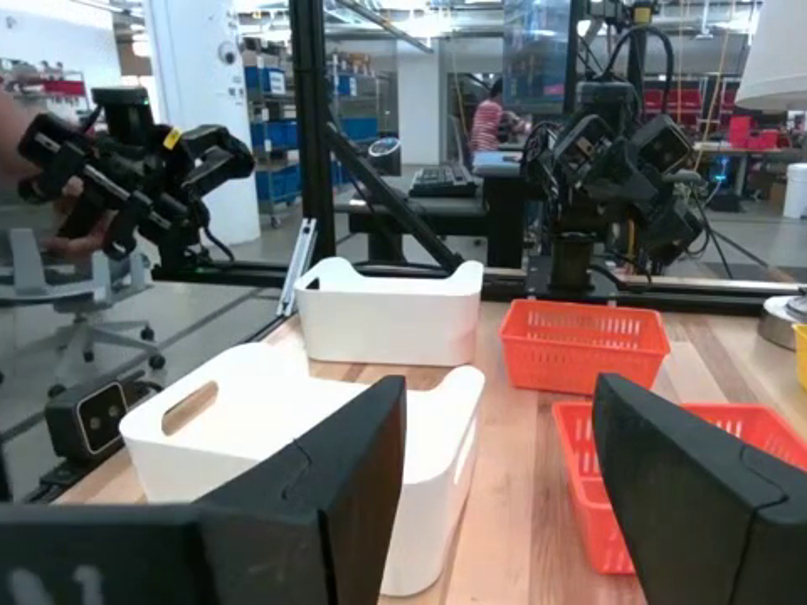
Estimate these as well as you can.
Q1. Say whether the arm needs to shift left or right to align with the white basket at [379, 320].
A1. Left.

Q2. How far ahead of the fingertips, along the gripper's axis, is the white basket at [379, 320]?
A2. 38.3 cm.

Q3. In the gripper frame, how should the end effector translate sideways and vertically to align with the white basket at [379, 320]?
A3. 7.7 cm left / 13.9 cm down.

